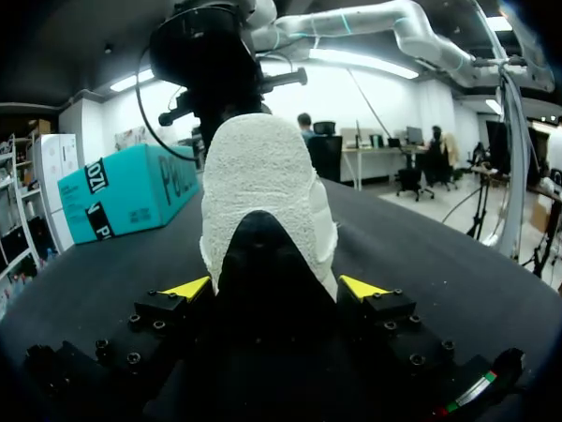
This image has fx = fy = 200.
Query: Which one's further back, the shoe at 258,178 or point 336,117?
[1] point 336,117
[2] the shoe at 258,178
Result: 1
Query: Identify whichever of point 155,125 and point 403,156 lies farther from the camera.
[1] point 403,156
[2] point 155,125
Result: 1
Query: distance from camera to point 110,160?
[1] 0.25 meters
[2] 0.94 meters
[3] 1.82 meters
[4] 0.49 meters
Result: 1
